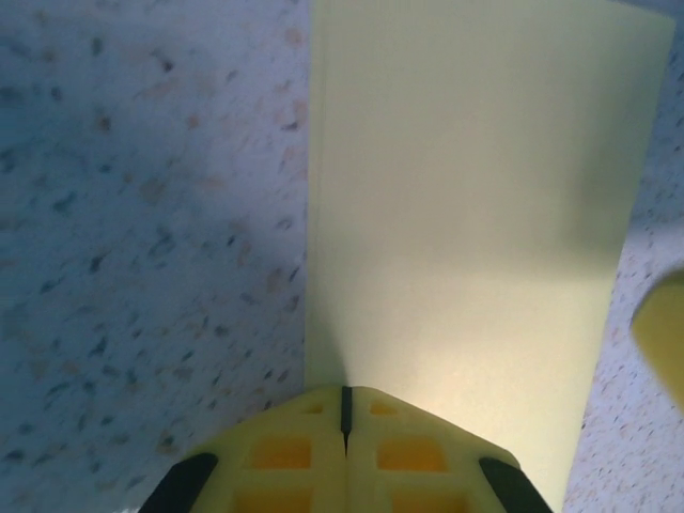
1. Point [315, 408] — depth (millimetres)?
79
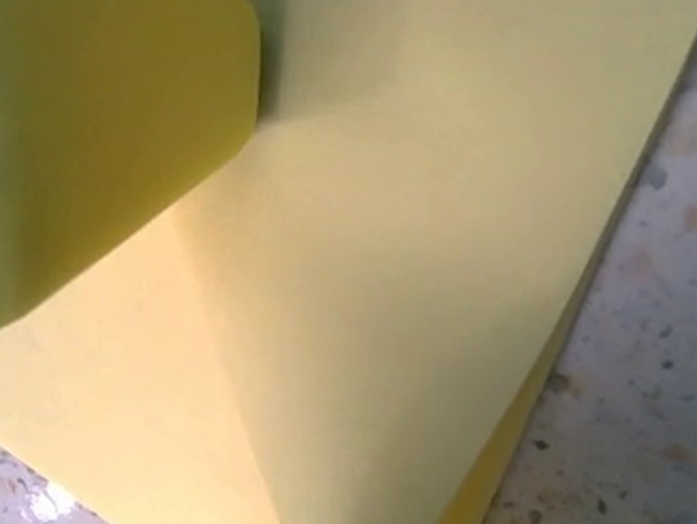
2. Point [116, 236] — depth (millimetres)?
72
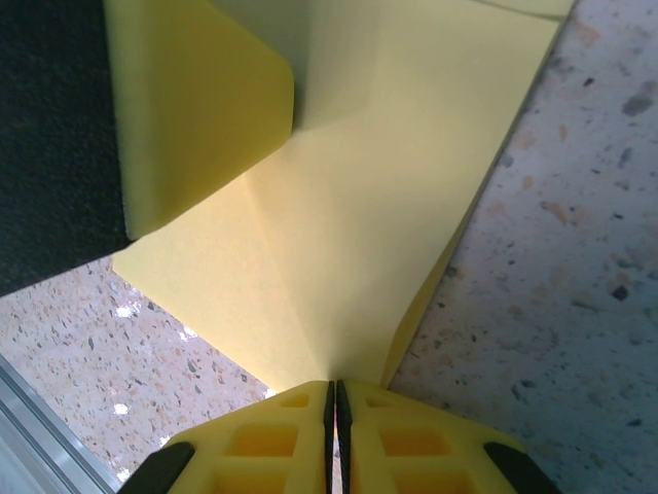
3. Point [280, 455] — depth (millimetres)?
71
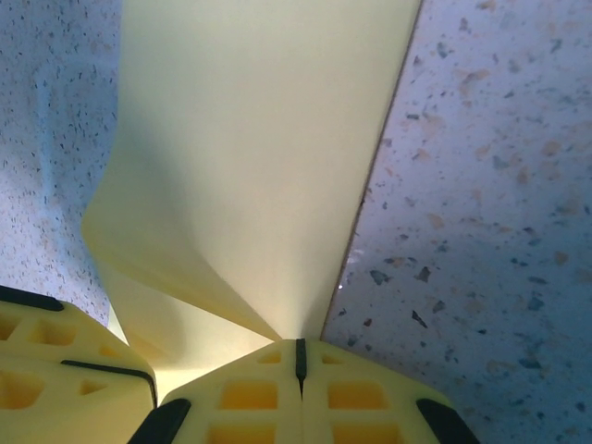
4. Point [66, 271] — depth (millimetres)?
174
